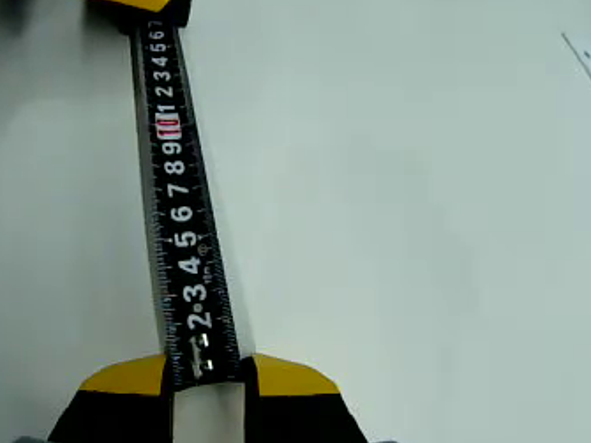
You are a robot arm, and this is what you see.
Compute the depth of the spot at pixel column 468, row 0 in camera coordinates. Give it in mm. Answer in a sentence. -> The distance from the camera to the spot at pixel column 468, row 0 comes out to 233 mm.
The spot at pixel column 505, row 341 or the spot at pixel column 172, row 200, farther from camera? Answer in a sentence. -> Between the spot at pixel column 505, row 341 and the spot at pixel column 172, row 200, the greater distance from the camera belongs to the spot at pixel column 505, row 341.
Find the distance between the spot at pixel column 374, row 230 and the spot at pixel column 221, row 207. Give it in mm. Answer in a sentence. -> The actual distance between the spot at pixel column 374, row 230 and the spot at pixel column 221, row 207 is close to 66 mm.
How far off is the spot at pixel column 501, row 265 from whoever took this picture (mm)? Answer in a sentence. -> From the viewpoint of this photo, the spot at pixel column 501, row 265 is 169 mm away.
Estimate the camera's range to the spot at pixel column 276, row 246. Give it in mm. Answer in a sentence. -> The estimated depth of the spot at pixel column 276, row 246 from the camera is 149 mm.
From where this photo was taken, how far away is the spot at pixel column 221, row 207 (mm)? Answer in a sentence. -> The spot at pixel column 221, row 207 lies at roughly 149 mm from the camera.
